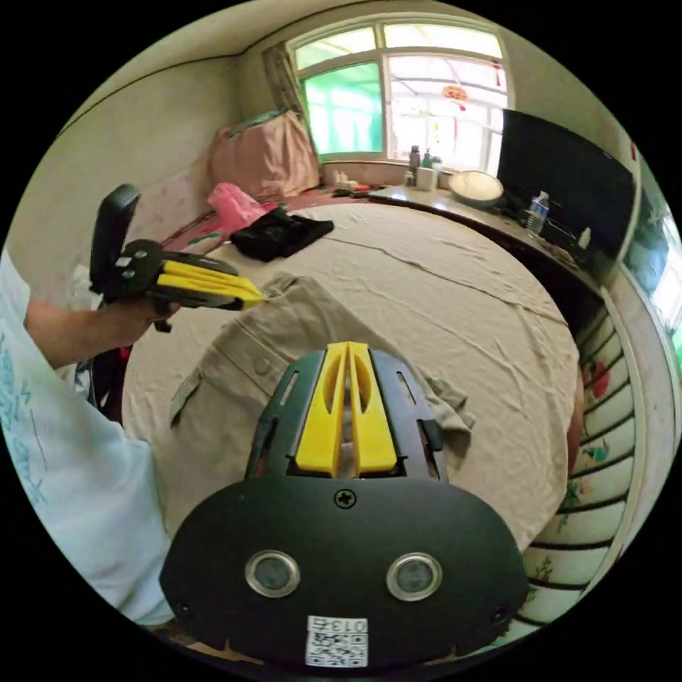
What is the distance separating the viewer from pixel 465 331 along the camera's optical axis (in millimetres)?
321

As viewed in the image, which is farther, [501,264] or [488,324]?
[501,264]

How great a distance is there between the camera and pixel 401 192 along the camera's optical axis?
2.712 ft

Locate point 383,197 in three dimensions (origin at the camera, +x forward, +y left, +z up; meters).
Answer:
(0.773, -0.197, 0.696)

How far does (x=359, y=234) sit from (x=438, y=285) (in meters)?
0.31

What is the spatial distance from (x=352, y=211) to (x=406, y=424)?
857mm

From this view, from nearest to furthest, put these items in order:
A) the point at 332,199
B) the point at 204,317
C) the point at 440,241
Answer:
the point at 204,317 → the point at 440,241 → the point at 332,199

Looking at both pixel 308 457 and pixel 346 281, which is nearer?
pixel 308 457

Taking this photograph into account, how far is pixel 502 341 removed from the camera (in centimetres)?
30.2

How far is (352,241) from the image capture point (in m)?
0.53

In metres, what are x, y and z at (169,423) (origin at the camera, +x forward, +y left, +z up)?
(0.247, 0.294, -0.131)

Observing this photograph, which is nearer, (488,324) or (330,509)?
(330,509)

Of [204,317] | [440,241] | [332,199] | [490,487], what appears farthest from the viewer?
[332,199]

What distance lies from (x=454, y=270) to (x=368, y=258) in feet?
0.72

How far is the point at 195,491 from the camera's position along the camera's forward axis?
185mm

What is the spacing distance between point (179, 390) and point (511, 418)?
1.807 ft

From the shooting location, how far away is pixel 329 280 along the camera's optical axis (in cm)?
42.3

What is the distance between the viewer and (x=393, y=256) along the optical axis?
47.1 centimetres

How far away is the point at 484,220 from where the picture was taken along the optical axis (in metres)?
0.62

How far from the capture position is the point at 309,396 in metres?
0.08

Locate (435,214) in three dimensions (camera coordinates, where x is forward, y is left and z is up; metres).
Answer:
(0.684, -0.400, 0.561)

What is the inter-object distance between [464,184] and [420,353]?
1.14 meters

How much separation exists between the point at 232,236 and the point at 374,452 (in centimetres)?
74.8
